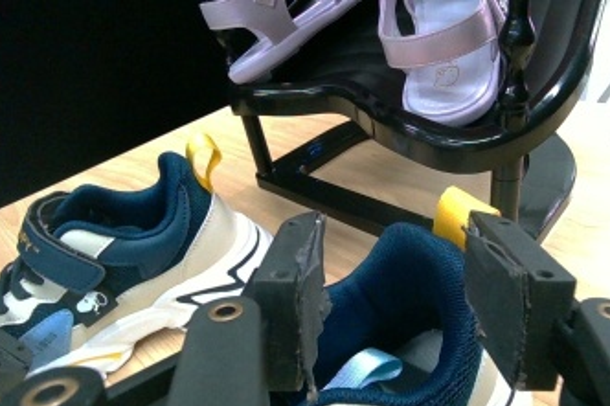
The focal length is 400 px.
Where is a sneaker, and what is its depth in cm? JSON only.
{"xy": [133, 254], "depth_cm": 22.1}
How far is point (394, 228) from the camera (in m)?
0.158
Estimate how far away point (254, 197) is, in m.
0.391
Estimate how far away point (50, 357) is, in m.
0.221
